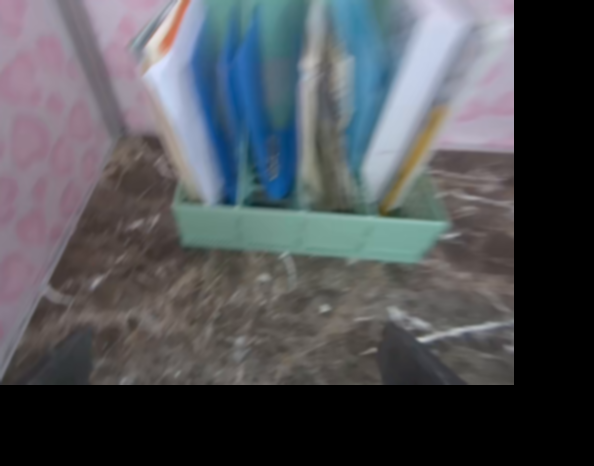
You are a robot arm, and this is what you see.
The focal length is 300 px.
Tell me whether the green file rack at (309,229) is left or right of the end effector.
Right.
